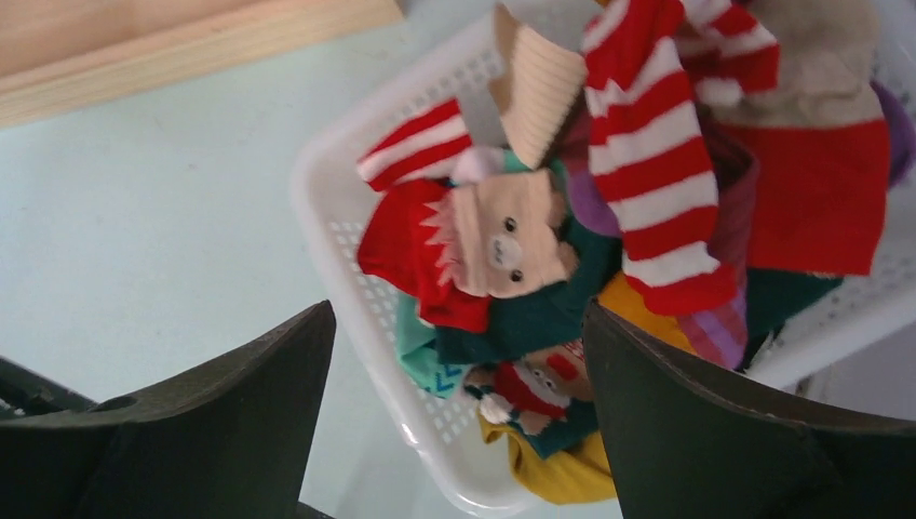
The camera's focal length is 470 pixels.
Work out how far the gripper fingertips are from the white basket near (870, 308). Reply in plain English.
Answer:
Distance from the fingertips to the white basket near (870, 308): 226 millimeters.
